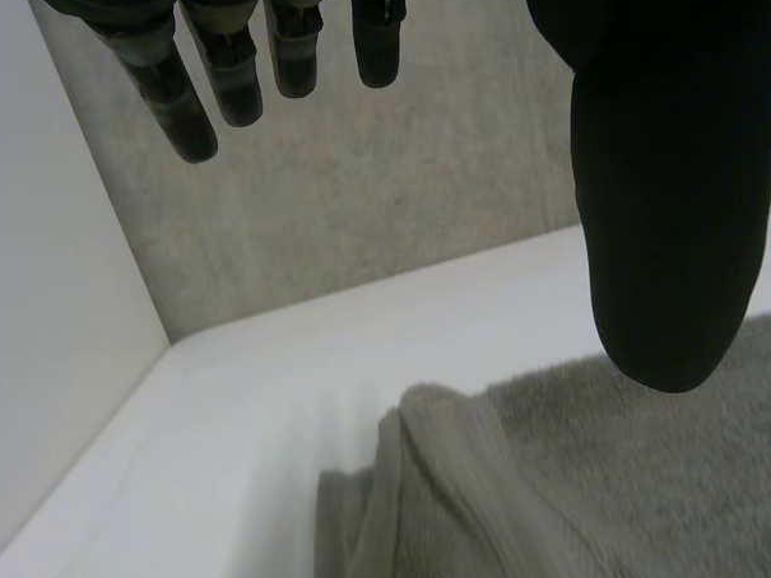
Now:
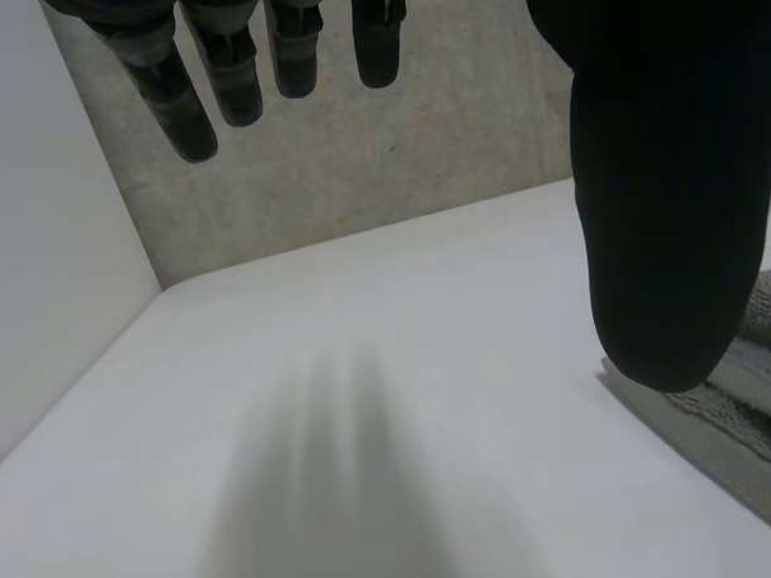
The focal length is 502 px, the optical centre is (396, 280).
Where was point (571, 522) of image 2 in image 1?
out of view
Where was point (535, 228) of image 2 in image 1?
[542, 282]
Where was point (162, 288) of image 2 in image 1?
[171, 343]
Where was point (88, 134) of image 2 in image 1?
[100, 195]
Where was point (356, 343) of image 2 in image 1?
[367, 410]
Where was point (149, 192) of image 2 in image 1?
[159, 249]
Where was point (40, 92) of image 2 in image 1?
[56, 159]
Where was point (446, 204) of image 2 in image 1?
[452, 254]
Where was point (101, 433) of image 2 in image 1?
[112, 510]
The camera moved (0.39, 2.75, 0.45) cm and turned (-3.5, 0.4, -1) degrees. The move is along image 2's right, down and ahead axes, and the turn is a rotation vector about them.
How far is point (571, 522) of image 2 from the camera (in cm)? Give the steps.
Match in image 1: out of view, so can't triangulate
Estimated depth ≈ 18.9 cm
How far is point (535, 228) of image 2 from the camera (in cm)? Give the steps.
Match in image 1: (542, 282)
Lens distortion: small
Without the rotation = (542, 282) rotated by (3.5, -0.4, 1) degrees = (539, 254)
Shift in y = 254 − 228 = 26 px
Pixels from centre = 254 − 280 = -26 px
Depth = (focal length × move down − pixels from centre × move ahead) / shift = (502 × 2.75 − (-26) × 0.45) / 26 = (1380.5 − (-11.7)) / 26 = 1392.2 / 26 = 53.5 cm
